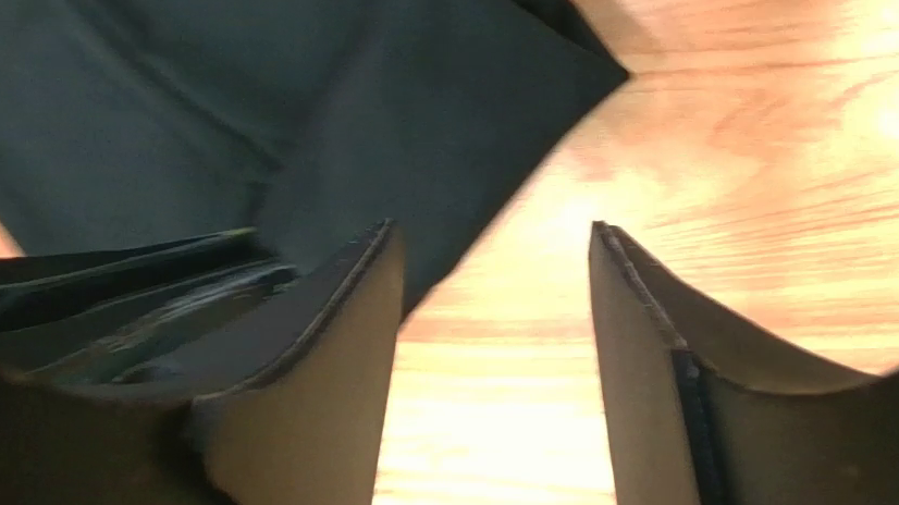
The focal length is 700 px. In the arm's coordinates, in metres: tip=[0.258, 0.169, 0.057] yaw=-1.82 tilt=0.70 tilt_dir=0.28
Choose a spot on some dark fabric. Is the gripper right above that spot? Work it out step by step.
Dark fabric: pixel (168, 0)
Going straight down, the gripper lands at: (561, 180)
Gap right in the picture: about -0.130 m
Gap up in the picture: about 0.046 m
Picture right, in the arm's axes = (cos(yaw), sin(yaw)) = (cos(-1.82), sin(-1.82)) = (-0.247, -0.969)
Picture up, in the arm's axes = (-sin(yaw), cos(yaw)) = (0.969, -0.247)
Move = gap right * picture right + gap up * picture up = -0.130 * (-0.247, -0.969) + 0.046 * (0.969, -0.247) = (0.077, 0.115) m
Target = tip + move = (0.258, 0.169) + (0.077, 0.115) = (0.335, 0.284) m
Distance to move = sqrt(0.077^2 + 0.115^2) = 0.138 m
Lined up (within 0.02 m)? 0.138 >= 0.02, so no
